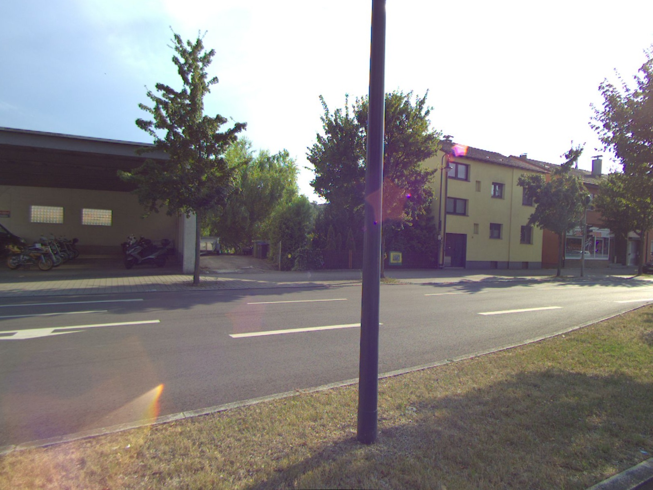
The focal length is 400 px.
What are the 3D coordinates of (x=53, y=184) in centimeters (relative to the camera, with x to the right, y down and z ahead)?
(-2094, -444, 3151)

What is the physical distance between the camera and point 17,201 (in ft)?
101

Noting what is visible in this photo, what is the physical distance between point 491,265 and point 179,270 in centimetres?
2066

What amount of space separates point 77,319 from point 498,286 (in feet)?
44.4

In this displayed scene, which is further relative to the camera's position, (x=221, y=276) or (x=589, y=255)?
(x=589, y=255)

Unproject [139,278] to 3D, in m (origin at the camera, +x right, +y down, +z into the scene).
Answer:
(-6.69, 1.15, 14.58)

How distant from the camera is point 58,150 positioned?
18.9 metres

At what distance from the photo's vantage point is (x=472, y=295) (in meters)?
12.4

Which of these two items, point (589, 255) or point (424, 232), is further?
point (589, 255)

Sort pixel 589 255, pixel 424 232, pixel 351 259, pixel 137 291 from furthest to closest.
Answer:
pixel 589 255 → pixel 424 232 → pixel 351 259 → pixel 137 291

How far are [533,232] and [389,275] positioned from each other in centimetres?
1745

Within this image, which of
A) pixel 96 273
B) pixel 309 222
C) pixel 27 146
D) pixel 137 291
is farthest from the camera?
pixel 309 222

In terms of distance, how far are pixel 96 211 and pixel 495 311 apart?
32.8 metres

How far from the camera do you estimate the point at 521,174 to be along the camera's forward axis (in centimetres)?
2457

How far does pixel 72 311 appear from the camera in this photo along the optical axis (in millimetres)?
8327

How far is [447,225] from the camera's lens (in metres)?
25.6

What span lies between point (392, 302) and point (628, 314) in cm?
519

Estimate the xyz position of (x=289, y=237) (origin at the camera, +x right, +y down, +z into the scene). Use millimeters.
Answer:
(-2178, -454, 23947)

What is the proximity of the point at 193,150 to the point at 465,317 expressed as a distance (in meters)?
10.5

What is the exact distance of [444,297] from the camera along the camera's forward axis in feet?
37.8

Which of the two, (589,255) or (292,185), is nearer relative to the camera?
(292,185)

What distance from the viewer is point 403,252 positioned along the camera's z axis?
24268 mm

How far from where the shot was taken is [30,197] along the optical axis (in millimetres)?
30995
